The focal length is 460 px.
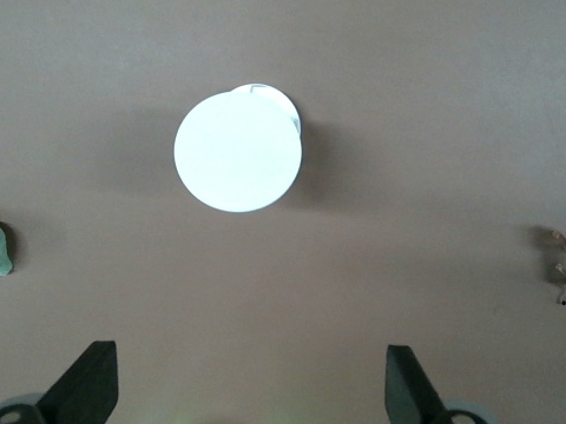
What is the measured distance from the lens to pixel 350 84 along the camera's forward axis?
61.3 cm

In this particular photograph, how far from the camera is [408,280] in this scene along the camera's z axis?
668 millimetres

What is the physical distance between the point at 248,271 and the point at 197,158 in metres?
0.29

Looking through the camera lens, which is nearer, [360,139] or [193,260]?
[360,139]

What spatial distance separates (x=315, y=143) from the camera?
63.1 centimetres

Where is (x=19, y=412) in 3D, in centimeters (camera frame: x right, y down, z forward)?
(-6.2, 4.7, 10.8)

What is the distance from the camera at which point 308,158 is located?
2.086 feet

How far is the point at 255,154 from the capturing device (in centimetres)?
41.8

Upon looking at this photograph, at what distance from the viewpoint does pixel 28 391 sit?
0.73 m

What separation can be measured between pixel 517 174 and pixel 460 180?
0.256 feet

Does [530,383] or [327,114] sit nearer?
[327,114]

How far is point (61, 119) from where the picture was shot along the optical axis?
63.6 centimetres

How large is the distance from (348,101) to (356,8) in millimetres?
121

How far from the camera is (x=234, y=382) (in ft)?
2.33

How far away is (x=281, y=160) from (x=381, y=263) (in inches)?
12.13

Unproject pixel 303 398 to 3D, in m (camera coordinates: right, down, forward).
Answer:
(0.032, 0.289, 0.714)

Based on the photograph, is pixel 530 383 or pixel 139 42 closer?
pixel 139 42

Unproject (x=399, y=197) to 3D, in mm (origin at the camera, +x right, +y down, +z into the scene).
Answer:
(163, -21, 643)

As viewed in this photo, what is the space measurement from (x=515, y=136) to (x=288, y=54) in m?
0.33

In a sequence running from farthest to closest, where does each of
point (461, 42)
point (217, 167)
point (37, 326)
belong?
point (37, 326) > point (461, 42) > point (217, 167)

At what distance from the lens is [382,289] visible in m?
0.67

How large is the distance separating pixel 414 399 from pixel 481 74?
0.59 metres

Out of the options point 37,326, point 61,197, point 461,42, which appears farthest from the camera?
point 37,326
